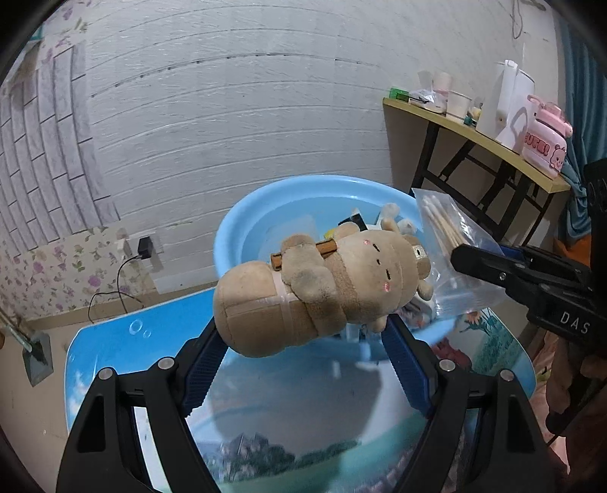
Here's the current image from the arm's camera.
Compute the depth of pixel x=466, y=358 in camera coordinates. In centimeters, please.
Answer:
21 centimeters
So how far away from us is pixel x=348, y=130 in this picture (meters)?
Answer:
0.67 meters
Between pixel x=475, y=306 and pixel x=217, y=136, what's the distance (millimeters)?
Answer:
648 millimeters
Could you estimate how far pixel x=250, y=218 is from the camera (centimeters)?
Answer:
25 centimeters
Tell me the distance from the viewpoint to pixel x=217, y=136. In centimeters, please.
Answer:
54 centimeters
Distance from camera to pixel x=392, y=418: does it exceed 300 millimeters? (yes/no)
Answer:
no
